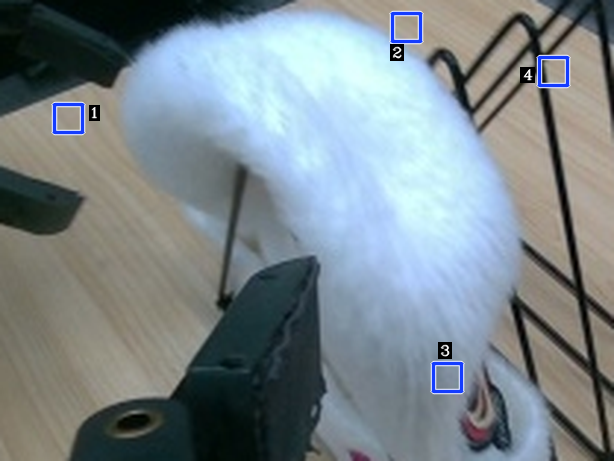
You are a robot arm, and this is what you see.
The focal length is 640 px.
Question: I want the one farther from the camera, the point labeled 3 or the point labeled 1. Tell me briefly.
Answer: That would be the point labeled 1.

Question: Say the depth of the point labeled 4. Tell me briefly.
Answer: The depth is 0.459 metres.

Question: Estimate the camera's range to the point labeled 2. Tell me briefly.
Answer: That's 0.511 metres.

